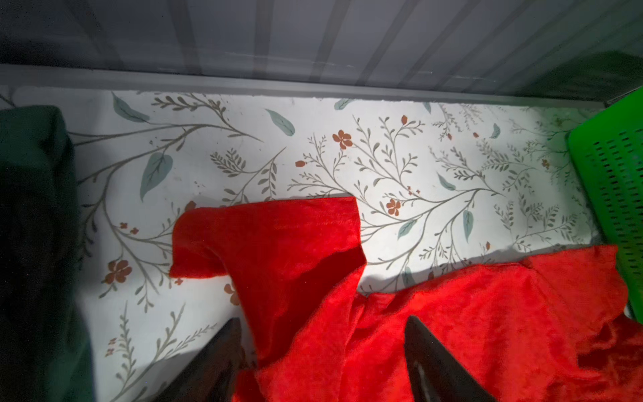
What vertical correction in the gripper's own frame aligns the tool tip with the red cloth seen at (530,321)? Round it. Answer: 12 centimetres down
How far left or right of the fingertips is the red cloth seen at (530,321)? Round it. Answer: 21 centimetres to the right
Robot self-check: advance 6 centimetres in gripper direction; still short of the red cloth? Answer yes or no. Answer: yes
